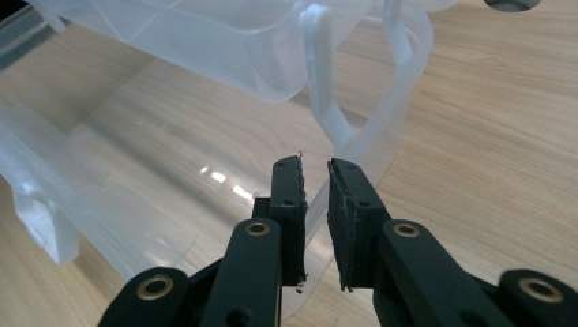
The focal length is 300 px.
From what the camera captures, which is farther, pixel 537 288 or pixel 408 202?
pixel 408 202

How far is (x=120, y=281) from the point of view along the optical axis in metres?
0.217

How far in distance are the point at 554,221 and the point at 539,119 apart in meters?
0.082

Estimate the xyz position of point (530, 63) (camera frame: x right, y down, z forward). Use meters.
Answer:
(0.206, -0.085, 0.250)

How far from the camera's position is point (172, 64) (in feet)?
1.148

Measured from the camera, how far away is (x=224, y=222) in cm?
22.5

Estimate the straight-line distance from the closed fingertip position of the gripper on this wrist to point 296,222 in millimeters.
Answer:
37

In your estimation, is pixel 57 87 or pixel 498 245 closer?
pixel 498 245

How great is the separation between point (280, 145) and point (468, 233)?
0.497 ft

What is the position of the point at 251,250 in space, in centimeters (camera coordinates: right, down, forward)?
(-0.8, 1.9, 6.3)

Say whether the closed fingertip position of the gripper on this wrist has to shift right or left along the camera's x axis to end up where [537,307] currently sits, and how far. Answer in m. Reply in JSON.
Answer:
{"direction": "right", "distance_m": 0.034}

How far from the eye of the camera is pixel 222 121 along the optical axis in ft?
0.926

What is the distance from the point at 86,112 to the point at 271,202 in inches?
13.70

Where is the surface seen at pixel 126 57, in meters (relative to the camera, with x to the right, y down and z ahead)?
(-0.209, -0.136, 0.379)

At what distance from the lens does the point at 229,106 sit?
29.2cm

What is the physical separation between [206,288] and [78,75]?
1.407 feet

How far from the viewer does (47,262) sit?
0.783 ft

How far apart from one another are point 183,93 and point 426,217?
0.859 feet

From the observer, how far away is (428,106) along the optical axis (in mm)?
246

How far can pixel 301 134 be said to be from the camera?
256 millimetres

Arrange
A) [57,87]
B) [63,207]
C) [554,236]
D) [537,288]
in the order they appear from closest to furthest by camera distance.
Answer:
[537,288]
[63,207]
[554,236]
[57,87]

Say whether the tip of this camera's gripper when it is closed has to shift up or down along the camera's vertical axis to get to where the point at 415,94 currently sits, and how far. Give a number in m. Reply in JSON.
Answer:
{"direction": "up", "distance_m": 0.066}

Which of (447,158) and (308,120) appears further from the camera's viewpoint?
(308,120)

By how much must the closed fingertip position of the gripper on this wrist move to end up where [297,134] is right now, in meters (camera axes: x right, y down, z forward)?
(-0.001, -0.032, 0.145)

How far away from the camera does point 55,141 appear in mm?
318

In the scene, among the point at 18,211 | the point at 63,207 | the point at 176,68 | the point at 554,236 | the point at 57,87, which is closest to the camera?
the point at 63,207

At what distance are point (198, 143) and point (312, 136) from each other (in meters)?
0.106
